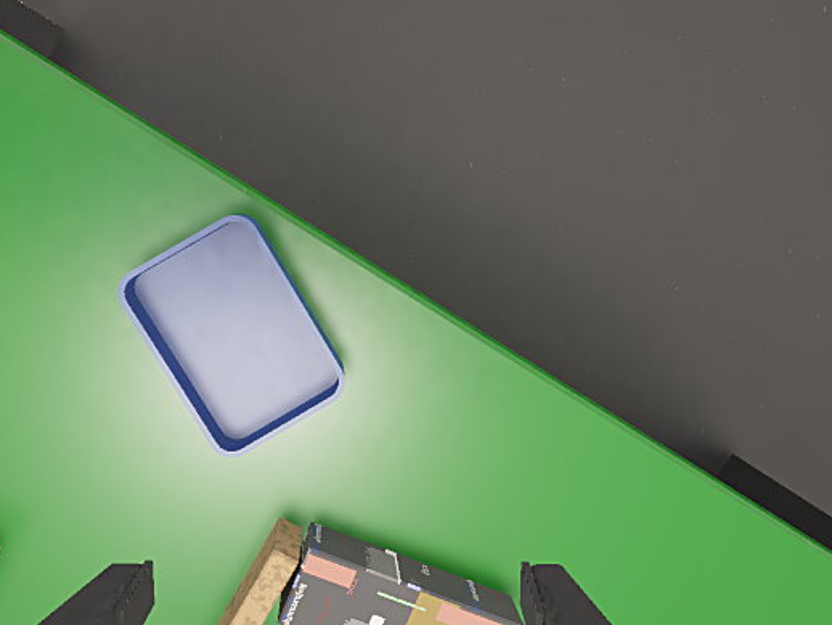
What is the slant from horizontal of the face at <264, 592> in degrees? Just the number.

1

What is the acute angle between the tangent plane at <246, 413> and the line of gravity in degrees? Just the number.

90

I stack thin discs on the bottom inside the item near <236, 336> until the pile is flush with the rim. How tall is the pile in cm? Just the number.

1.3

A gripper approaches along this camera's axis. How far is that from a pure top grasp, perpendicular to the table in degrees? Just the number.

11

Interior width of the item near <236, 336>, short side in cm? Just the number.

4.6

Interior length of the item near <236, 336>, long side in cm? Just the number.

6.8

